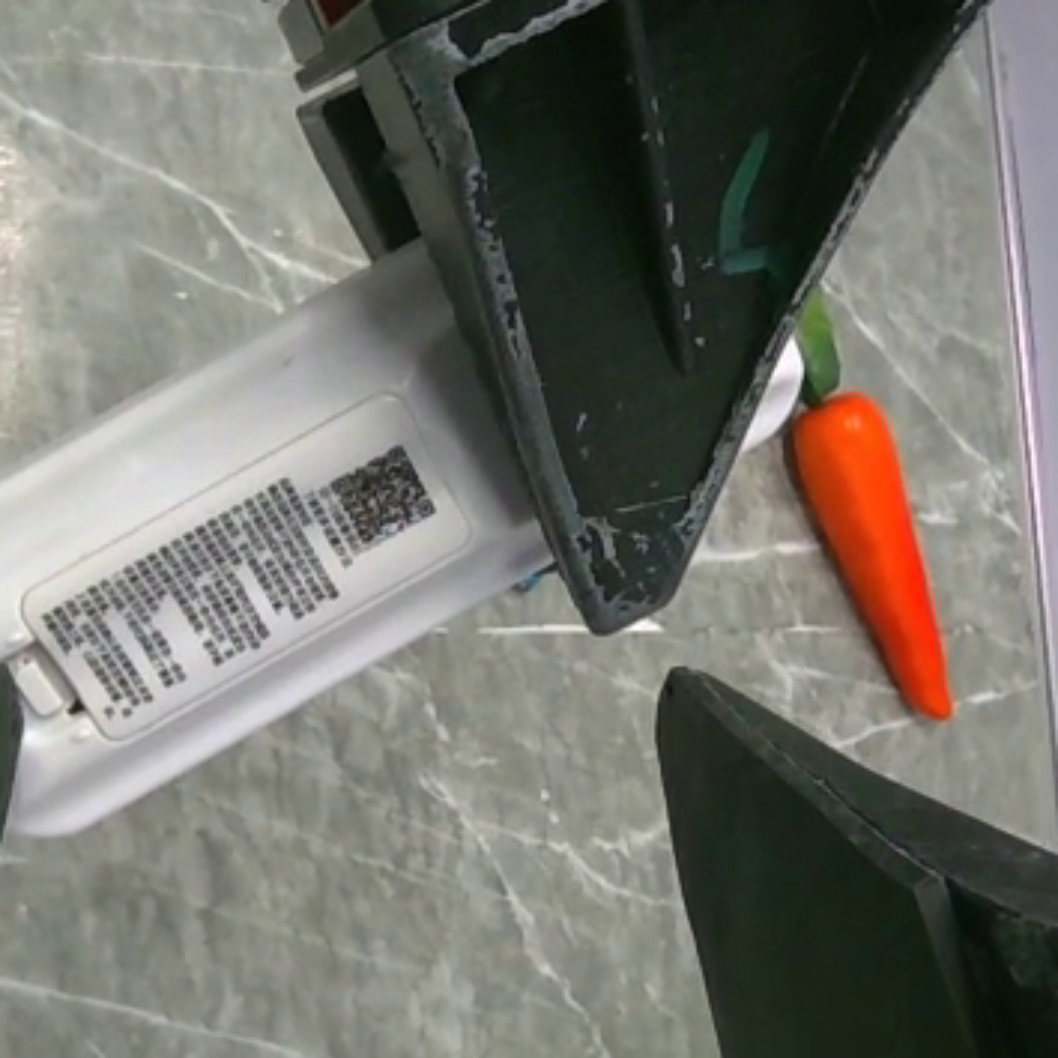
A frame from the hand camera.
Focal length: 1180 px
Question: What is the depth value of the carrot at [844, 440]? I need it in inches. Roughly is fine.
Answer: 22in

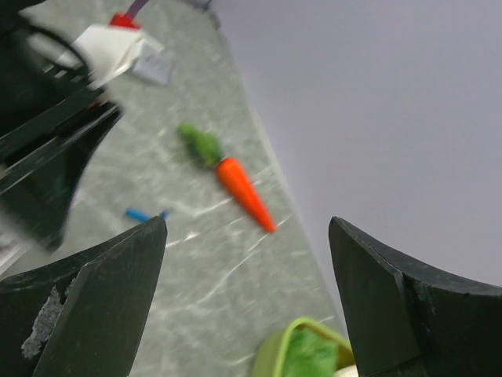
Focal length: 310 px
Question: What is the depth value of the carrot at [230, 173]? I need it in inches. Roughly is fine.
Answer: 22in

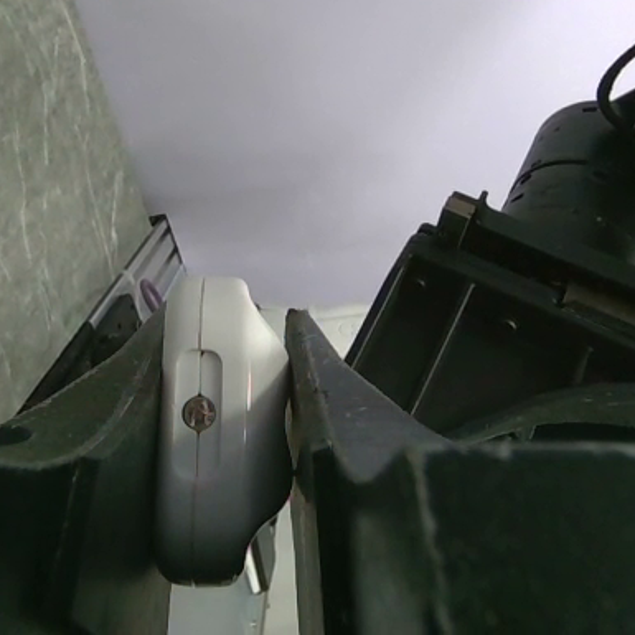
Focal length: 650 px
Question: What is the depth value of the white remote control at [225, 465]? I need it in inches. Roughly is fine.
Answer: 4in

